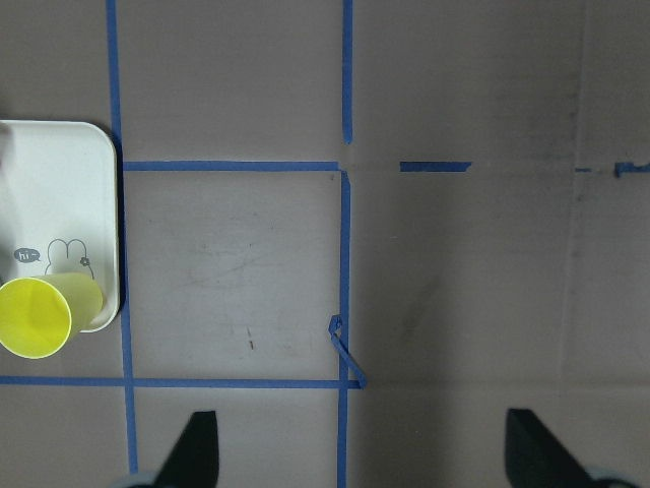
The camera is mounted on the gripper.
What is the distance between the camera and point (546, 199), in mm? Reply in plain English.
Answer:
492 millimetres from the camera.
How far is point (225, 455) from me, looking through this camera, in mm? Reply in plain English.
Answer:
Approximately 535 millimetres.
depth of point (421, 450)
(in mm) Reply in plain English.
Answer:
Maybe 531 millimetres.
Report the depth value at point (583, 301). (in mm) Reply in plain English.
Answer:
Close to 506 millimetres.
Tell me how far into the scene point (327, 439) sits, measured from the camera. (in mm) Reply in plain English.
Answer:
Somewhere near 530 millimetres.
